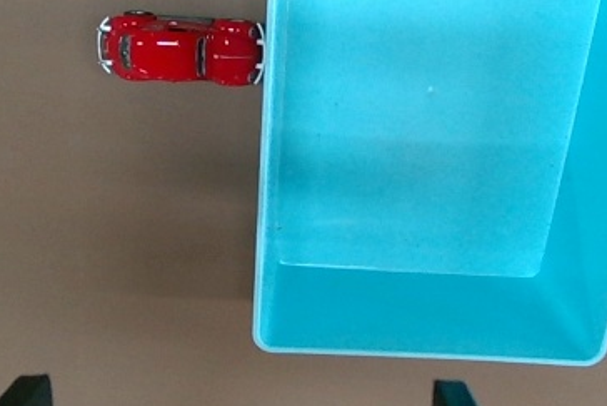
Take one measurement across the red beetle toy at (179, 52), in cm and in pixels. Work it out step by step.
Actual size ≈ 4.3 cm
Edges: (178, 81), (181, 18)
Size in pixels = √((181 − 178)² + (81 − 18)²) = 63 px
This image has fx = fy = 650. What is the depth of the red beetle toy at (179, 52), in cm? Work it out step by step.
Distance from the camera = focal length × actual size ÷ size in pixels = 650 × 4.3 ÷ 63 = 44.4 cm
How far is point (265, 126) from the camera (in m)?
0.380
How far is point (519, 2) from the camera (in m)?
0.452
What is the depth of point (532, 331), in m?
0.461
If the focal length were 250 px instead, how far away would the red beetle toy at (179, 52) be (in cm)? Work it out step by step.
Distance from the camera = focal length × actual size ÷ size in pixels = 250 × 4.3 ÷ 63 = 17.1 cm
